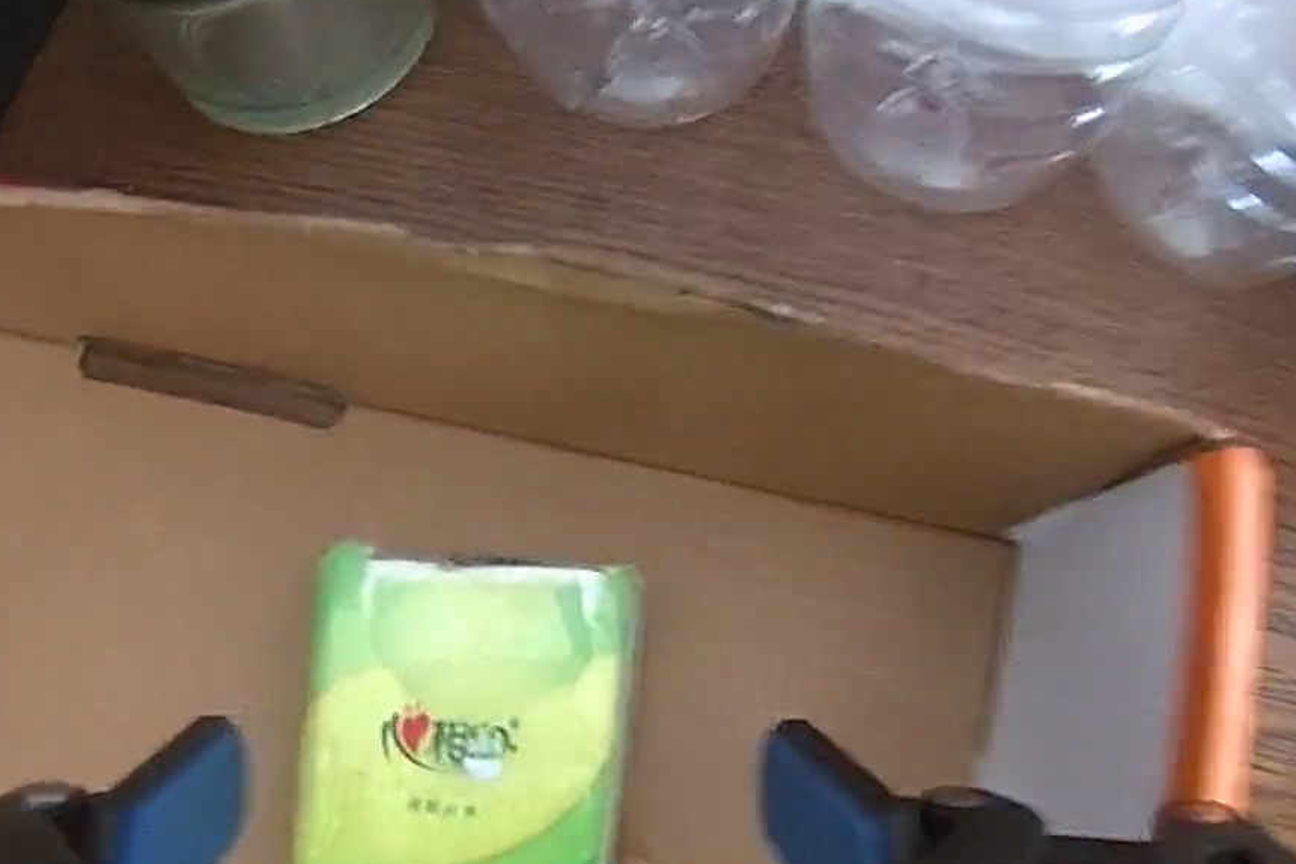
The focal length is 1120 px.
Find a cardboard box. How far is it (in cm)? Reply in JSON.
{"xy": [113, 426], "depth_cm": 21.2}
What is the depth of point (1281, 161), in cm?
15.7
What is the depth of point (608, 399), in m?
0.174
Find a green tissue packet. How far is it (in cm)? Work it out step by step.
Position in the image: (465, 739)
Edges: (303, 743), (621, 776)
Apparent size = √((621 − 303)² + (776 − 743)²) = 320 px
Actual size ≈ 5.0 cm
Depth = focal length × actual size / apparent size = 1120 × 5.0 / 320 = 17.5 cm
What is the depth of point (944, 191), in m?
0.204
